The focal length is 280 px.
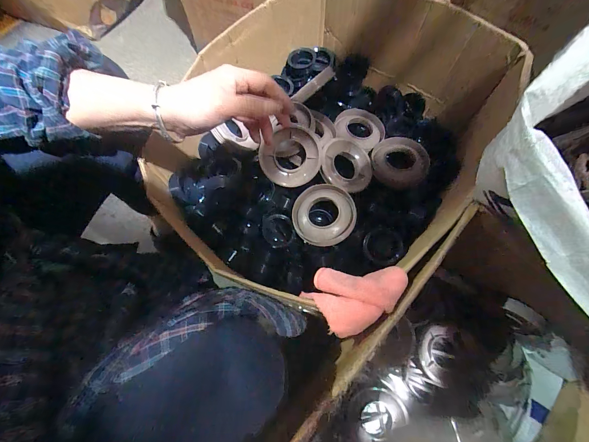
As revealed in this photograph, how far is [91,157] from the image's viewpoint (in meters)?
0.367

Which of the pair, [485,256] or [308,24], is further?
[308,24]

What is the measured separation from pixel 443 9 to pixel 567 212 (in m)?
0.547

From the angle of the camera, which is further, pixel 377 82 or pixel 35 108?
pixel 377 82

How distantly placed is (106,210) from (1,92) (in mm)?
568

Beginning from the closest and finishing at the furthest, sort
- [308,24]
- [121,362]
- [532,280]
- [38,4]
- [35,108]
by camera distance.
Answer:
1. [121,362]
2. [35,108]
3. [532,280]
4. [308,24]
5. [38,4]

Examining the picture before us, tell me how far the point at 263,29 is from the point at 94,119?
1.661 ft

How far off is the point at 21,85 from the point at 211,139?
313 mm

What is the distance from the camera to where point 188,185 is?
0.550 m

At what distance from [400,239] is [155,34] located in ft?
4.078

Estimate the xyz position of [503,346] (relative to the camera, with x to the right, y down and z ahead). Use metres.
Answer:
(0.414, 0.249, 0.552)

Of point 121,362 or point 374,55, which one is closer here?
point 121,362

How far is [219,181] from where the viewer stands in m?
0.561

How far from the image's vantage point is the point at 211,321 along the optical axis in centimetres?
27.5

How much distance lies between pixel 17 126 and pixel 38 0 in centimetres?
113.5

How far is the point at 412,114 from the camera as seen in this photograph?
72.8 cm

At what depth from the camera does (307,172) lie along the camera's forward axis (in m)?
0.580

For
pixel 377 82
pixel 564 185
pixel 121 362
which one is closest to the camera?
pixel 564 185

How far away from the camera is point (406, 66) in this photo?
69.1 centimetres

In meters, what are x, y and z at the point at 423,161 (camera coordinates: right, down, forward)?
(0.285, -0.132, 0.611)

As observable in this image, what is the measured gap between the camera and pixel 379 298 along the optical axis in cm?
33.6

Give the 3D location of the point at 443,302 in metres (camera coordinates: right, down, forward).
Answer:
(0.327, 0.178, 0.608)

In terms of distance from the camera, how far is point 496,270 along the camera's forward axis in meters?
0.550
